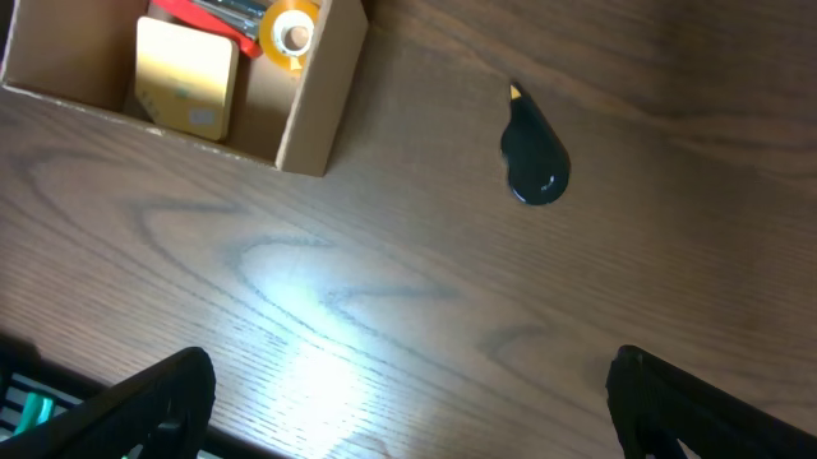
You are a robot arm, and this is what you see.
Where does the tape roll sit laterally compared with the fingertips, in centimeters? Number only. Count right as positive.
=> -9.5
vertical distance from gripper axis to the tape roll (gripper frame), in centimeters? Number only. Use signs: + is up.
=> 6.2
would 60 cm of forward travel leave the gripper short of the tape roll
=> No.
